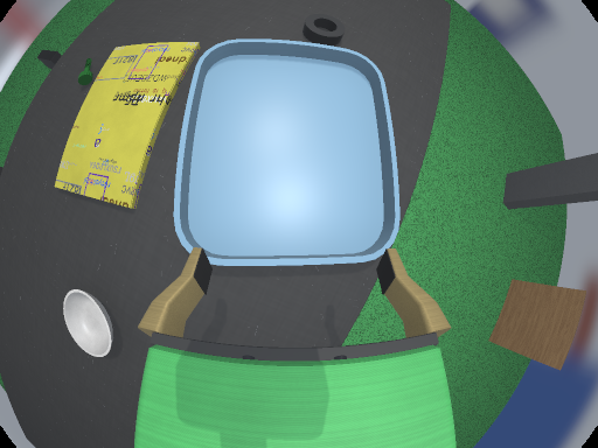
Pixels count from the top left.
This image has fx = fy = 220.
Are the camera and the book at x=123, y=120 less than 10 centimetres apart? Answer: Nope
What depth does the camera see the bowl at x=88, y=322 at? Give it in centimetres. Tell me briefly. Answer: Close to 17.0 centimetres.
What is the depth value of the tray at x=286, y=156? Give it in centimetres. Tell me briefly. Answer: Close to 21.6 centimetres.
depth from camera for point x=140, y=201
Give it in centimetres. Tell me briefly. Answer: 19.4 centimetres from the camera.
